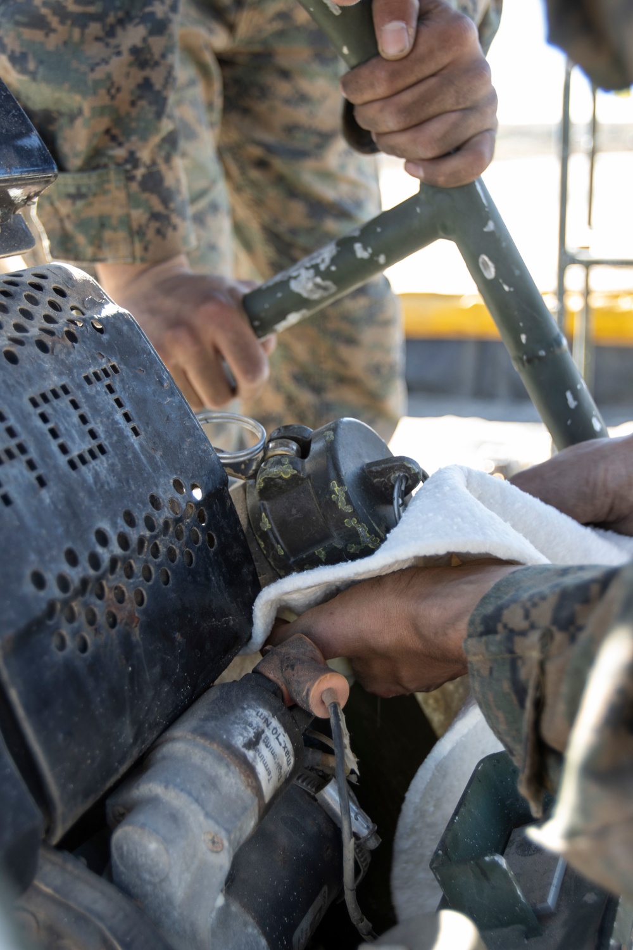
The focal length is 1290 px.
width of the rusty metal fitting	1.6 in
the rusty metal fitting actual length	2.4 in
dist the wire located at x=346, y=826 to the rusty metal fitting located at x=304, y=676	3.9 in
